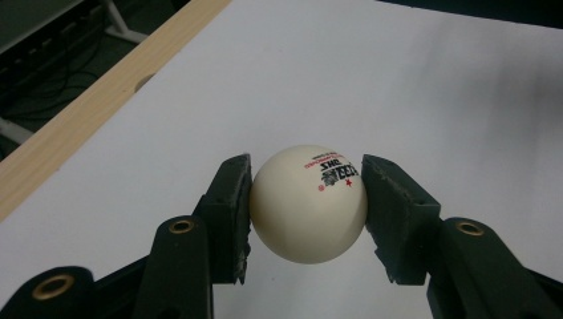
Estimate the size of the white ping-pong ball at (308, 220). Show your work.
Physical size ≈ 3.3 cm
Endpoints: (308, 145), (308, 263)
Size in pixels = 263 - 145 = 118 px
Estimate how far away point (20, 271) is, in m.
0.235
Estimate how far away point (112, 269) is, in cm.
23.1
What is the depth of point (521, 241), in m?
0.218
